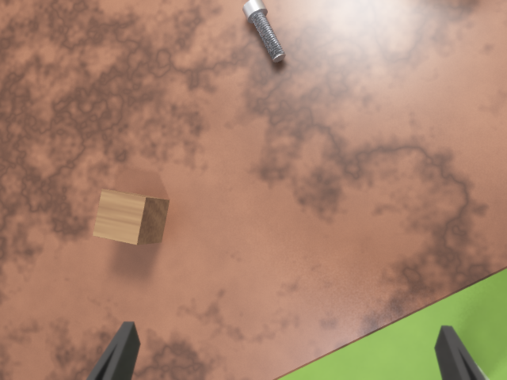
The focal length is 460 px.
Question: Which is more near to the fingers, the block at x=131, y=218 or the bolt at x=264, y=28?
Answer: Go with the block.

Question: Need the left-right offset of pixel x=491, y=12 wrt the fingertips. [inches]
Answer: Roughly 6.3 inches to the right.

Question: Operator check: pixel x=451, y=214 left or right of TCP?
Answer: Right, no doubt.

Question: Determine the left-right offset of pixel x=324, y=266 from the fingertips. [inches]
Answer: That's 1.2 inches to the right.

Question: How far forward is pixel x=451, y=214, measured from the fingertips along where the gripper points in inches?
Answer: Something like 7.7 inches.

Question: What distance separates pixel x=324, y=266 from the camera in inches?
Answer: 14.6 inches or so.

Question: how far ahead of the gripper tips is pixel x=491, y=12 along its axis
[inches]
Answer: Pixel x=491, y=12 is 11.6 inches ahead.

